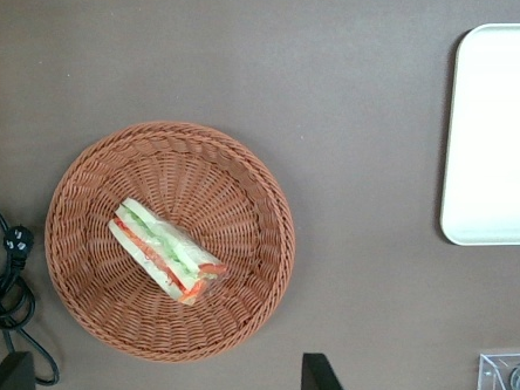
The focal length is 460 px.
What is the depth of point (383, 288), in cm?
59.9
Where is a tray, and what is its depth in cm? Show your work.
Position in the image: (512, 136)
Edges: (508, 24), (508, 244)
Apparent size = 244 - 24 = 220 px
Physical size ≈ 26.7 cm
Depth = focal length · physical size / apparent size = 460 · 26.7 / 220 = 55.8 cm
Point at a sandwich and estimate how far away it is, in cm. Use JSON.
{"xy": [166, 251], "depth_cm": 48.9}
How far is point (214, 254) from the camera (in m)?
0.57
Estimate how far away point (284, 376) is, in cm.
62.8
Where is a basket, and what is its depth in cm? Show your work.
Position in the image: (80, 265)
Edges: (45, 242), (294, 242)
Apparent size = 294 - 45 = 249 px
Physical size ≈ 29.1 cm
Depth = focal length · physical size / apparent size = 460 · 29.1 / 249 = 53.8 cm
